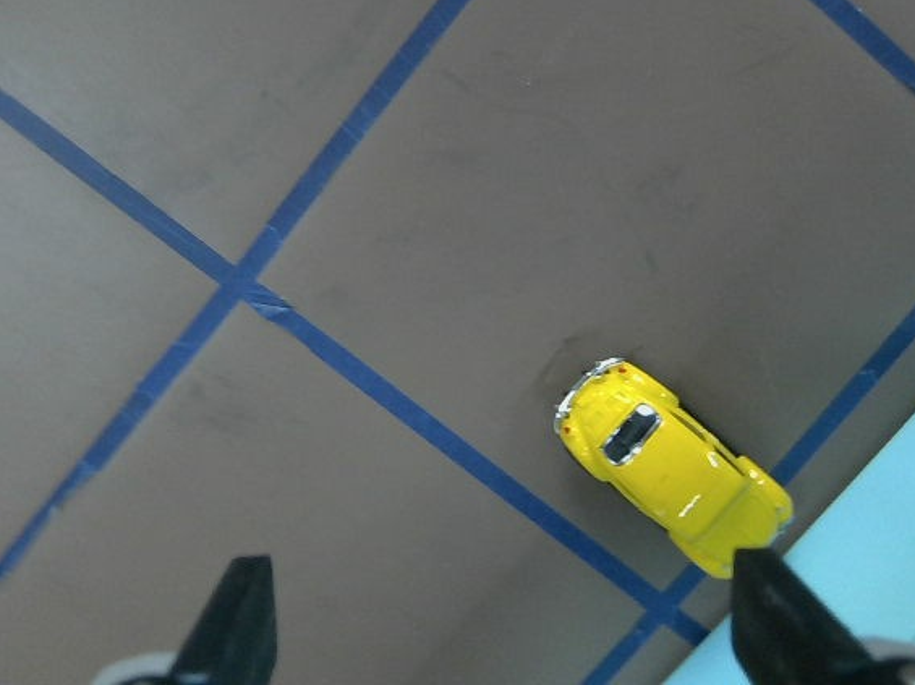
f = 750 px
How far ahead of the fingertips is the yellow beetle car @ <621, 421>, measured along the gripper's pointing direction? about 13.7 centimetres
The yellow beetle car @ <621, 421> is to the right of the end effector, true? yes
